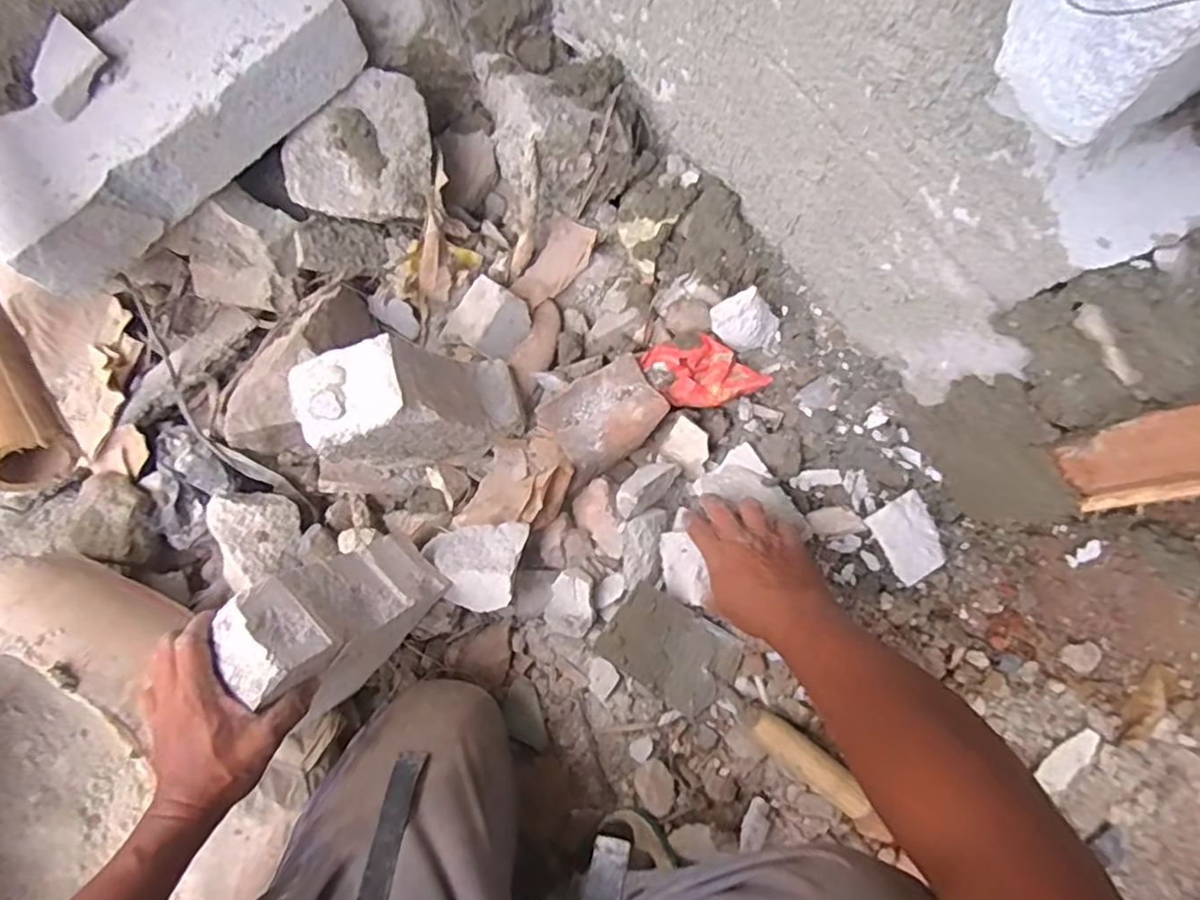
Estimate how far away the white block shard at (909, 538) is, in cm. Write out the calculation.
Edges: (888, 502), (930, 575)
Physical span ~ 8.5 cm
Apparent span = sqrt((930 - 888)**2 + (575 - 502)**2) = 84 px
Focal length ~ 670 px
Distance = focal length * physical span / apparent span = 670 * 8.5 / 84 = 67.8 cm
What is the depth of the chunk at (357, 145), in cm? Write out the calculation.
Edges: (370, 67), (370, 223)
Physical span ~ 17.6 cm
Apparent span = 223 - 67 = 156 px
Distance = focal length * physical span / apparent span = 670 * 17.6 / 156 = 75.6 cm
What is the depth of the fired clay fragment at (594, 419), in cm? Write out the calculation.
Edges: (565, 457), (659, 391)
Physical span ~ 12.1 cm
Apparent span = sqrt((659 - 565)**2 + (457 - 391)**2) = 115 px
Distance = focal length * physical span / apparent span = 670 * 12.1 / 115 = 70.5 cm
